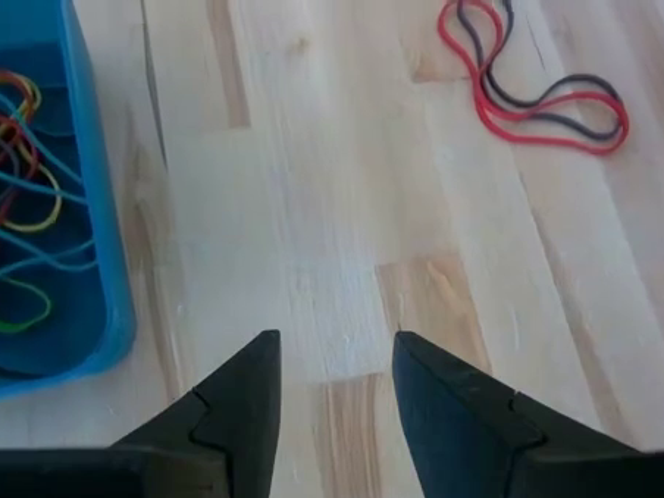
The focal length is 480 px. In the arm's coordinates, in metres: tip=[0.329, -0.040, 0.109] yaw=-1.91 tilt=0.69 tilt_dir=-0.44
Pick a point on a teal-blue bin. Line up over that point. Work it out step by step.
Teal-blue bin: at (13, 35)
Spot straight below the gripper: (302, 390)
Offset right in the image ≈ -0.144 m
Offset up in the image ≈ 0.167 m
Image right, in the arm's axes = (cos(yaw), sin(yaw)) = (cos(-1.91), sin(-1.91)) = (-0.333, -0.943)
Image up, in the arm's axes = (-sin(yaw), cos(yaw)) = (0.943, -0.333)
Move = offset right × image right + offset up × image up = -0.144 × (-0.333, -0.943) + 0.167 × (0.943, -0.333) = (0.205, 0.080) m
New position = tip + move = (0.329, -0.040) + (0.205, 0.080) = (0.534, 0.040) m
Distance to move = √(0.205² + 0.080²) = 0.220 m
Already lined up (within 0.02 m)? 0.220 ≥ 0.02, so no
